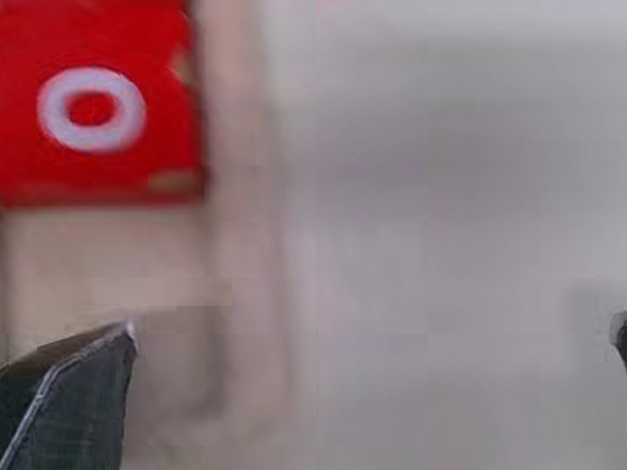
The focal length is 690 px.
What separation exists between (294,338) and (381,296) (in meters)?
0.02

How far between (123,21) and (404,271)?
6.3 centimetres

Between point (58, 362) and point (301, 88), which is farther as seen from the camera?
point (301, 88)

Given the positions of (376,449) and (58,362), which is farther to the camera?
(376,449)

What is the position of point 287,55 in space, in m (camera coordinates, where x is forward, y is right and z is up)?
(0.130, -0.005, 0.033)

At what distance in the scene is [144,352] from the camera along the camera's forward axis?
0.355 ft

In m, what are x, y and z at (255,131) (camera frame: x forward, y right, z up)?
(0.124, -0.010, 0.018)

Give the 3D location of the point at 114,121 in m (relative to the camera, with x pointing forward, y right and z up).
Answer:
(0.111, -0.032, 0.018)

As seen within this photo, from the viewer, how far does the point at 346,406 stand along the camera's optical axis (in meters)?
0.11

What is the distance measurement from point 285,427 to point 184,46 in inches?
2.56

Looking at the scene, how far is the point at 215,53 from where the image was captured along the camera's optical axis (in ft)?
0.42

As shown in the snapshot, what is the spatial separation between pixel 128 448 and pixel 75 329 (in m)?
0.02

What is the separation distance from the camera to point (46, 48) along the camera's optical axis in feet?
0.37

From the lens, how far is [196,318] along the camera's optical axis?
111 millimetres

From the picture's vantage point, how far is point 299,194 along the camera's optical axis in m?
0.12

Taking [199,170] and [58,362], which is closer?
[58,362]

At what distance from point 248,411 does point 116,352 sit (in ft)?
0.09

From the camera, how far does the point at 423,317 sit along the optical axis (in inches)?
4.64

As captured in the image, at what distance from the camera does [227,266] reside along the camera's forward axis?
115 millimetres

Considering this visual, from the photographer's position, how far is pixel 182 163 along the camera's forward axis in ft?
0.36

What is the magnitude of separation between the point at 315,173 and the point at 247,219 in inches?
0.59
